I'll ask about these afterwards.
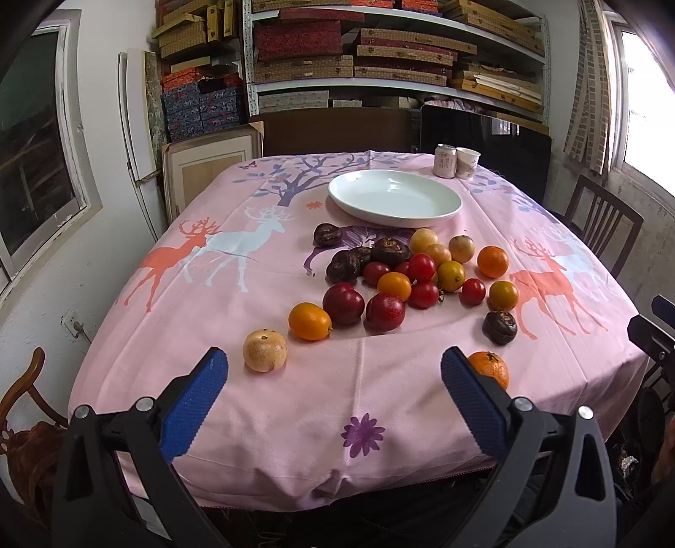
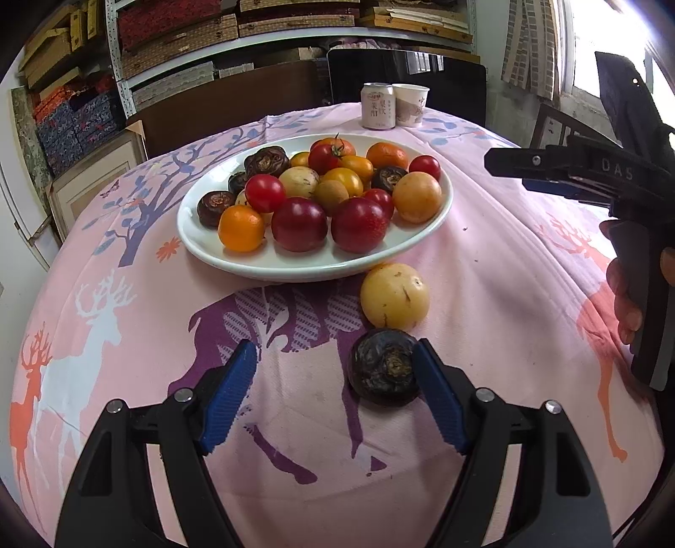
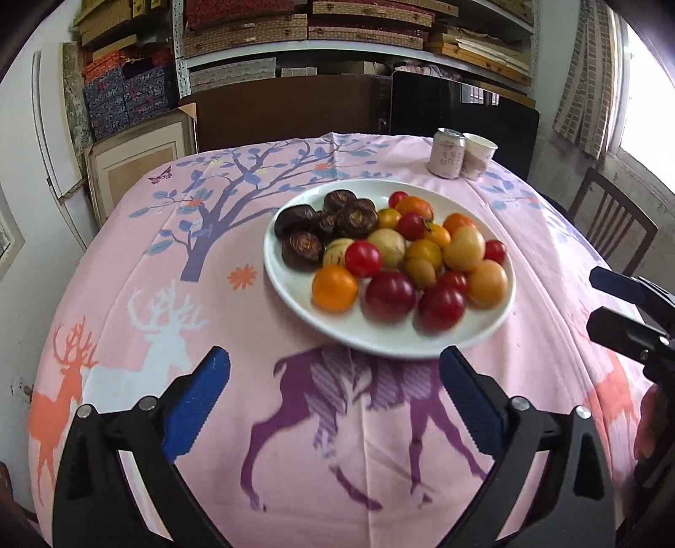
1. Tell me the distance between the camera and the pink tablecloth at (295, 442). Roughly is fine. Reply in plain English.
The depth of the pink tablecloth at (295, 442) is 151mm.
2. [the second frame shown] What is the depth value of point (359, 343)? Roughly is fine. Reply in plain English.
Along the camera's viewing axis, point (359, 343) is 127mm out.
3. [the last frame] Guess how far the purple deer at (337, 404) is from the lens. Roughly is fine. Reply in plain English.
The camera's distance to the purple deer at (337, 404) comes out to 171mm.
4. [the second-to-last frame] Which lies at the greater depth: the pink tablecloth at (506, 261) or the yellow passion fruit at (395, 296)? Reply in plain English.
Of the pink tablecloth at (506, 261) and the yellow passion fruit at (395, 296), the one sitting further away is the pink tablecloth.
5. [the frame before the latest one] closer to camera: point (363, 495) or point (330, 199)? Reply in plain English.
Comparing point (363, 495) with point (330, 199), the nearer to the camera is point (363, 495).
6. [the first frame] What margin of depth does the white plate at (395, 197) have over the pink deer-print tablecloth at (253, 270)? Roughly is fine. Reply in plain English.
From the camera, the white plate at (395, 197) is more distant than the pink deer-print tablecloth at (253, 270) by 175mm.
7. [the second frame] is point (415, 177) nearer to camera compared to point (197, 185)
Yes.
